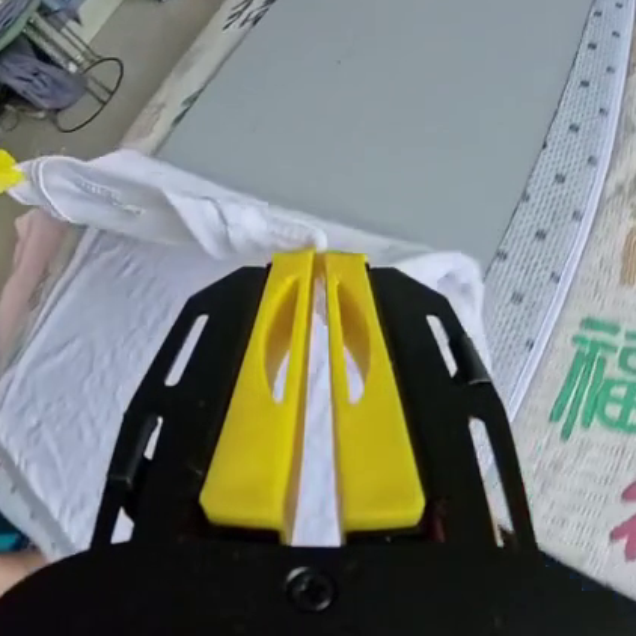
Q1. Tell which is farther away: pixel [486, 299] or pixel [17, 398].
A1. Pixel [17, 398]

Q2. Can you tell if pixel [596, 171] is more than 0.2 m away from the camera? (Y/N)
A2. Y

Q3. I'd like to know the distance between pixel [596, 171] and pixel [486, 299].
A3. ~0.167 m

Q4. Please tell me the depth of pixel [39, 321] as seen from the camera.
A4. ~0.525 m

